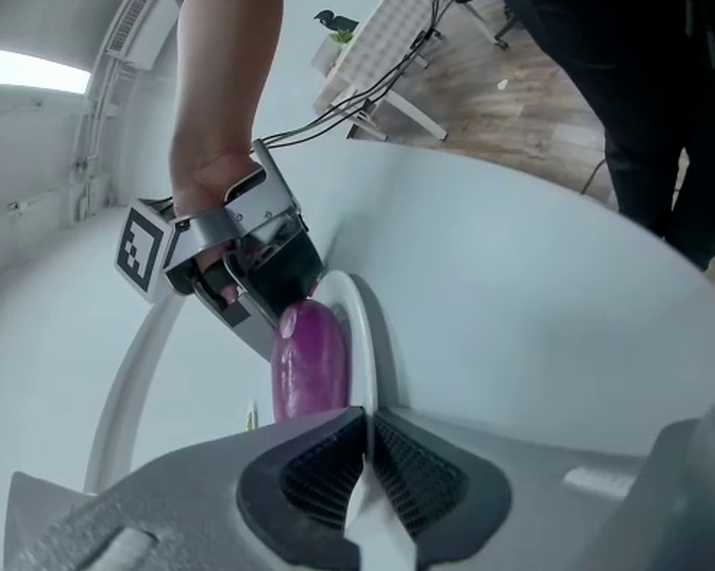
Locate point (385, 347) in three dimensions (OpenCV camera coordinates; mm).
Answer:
(17, 37, 127)

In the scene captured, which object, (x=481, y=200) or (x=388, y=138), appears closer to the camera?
(x=481, y=200)

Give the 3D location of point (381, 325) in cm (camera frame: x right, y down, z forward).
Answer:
(1.5, 2.5, 13.4)

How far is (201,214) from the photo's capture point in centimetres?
13.2

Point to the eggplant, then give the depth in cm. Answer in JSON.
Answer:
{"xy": [309, 363], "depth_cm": 12.7}

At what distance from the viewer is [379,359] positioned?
0.129m

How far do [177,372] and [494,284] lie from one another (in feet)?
5.669

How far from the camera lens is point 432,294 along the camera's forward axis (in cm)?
9.9

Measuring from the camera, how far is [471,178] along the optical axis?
0.295 feet

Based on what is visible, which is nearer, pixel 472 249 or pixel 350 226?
pixel 472 249

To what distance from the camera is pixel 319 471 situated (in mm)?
63

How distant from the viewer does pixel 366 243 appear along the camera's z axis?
6.54 inches

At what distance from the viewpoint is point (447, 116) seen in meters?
1.111

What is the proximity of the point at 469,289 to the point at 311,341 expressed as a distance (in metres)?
0.094

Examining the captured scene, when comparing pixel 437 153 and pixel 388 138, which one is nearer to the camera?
pixel 437 153

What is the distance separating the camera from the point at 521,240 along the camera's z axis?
0.065 meters

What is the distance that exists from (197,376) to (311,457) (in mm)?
1651

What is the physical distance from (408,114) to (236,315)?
4.523 feet
